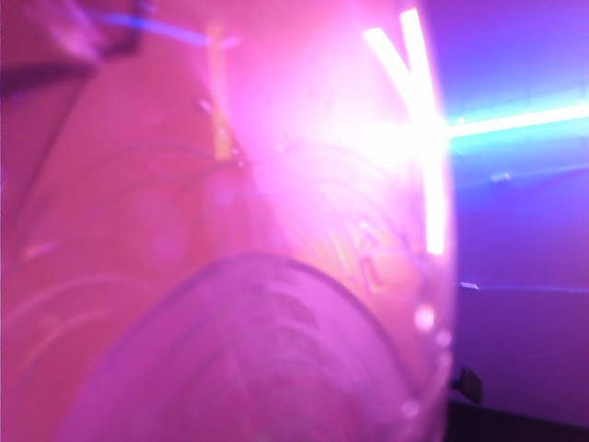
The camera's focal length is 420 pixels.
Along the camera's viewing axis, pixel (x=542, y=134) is 1.51 meters out.
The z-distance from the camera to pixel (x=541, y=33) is 1.50 meters.
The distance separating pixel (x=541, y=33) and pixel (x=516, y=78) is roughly 0.17 meters.
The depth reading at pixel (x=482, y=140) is 1.62 meters.
